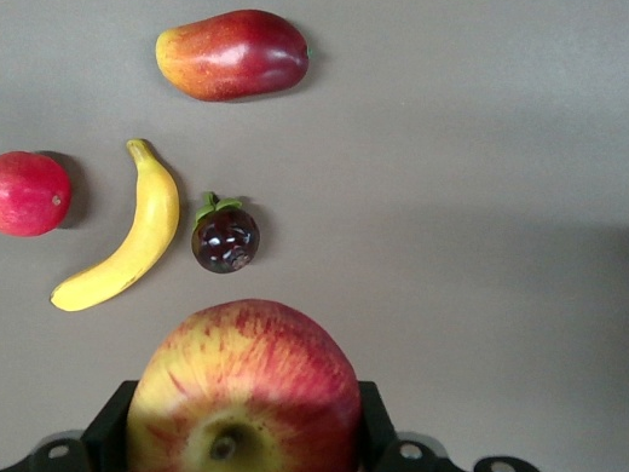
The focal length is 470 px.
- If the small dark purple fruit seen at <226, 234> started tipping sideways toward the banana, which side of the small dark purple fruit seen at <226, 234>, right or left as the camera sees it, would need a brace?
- left
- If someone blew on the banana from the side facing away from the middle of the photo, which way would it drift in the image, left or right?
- right
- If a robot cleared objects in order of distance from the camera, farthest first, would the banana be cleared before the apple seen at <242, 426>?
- yes
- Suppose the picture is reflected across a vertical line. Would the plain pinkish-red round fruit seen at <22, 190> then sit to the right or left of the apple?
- right
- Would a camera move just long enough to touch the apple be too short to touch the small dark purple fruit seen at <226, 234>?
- yes
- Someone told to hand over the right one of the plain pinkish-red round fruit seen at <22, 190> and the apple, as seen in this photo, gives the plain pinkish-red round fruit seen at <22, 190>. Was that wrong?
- yes
